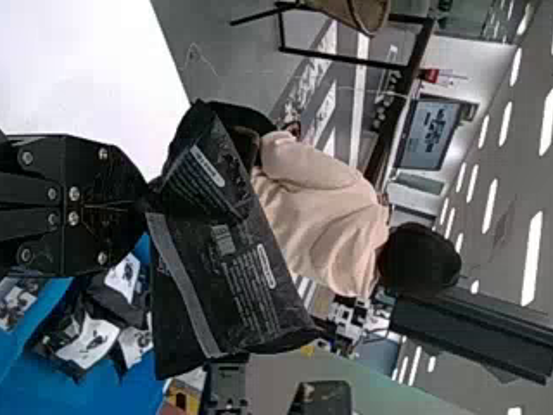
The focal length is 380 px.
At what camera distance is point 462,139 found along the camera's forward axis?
860.6cm

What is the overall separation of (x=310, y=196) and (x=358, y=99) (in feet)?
15.95

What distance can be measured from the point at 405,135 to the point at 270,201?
0.92 metres

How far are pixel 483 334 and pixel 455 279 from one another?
0.90 metres

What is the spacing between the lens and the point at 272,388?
2.37m

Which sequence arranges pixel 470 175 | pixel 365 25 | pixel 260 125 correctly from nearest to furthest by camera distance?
1. pixel 260 125
2. pixel 365 25
3. pixel 470 175

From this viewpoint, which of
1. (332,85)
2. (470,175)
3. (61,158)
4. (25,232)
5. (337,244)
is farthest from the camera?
(470,175)

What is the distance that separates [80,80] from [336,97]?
13.865 feet

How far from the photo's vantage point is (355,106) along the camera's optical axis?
5.51m

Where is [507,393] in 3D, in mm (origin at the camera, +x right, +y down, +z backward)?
(2646, 2137, -4332)

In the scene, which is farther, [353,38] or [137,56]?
[353,38]

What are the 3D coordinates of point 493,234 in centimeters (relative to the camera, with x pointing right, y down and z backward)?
(363.5, 44.9, -633.8)

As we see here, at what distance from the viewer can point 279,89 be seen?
2752 millimetres

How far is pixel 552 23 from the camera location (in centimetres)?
689.9

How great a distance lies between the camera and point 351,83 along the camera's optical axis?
189.08 inches

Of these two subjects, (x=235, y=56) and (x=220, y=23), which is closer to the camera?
(x=220, y=23)

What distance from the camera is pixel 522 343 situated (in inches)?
67.46

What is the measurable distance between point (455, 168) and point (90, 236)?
9.55 m

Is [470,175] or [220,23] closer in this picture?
[220,23]

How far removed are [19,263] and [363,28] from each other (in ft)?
5.83

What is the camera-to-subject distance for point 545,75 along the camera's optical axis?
6327 mm

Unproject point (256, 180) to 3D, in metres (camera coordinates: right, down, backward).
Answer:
(-0.062, -0.083, -1.157)

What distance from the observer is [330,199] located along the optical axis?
104.3cm
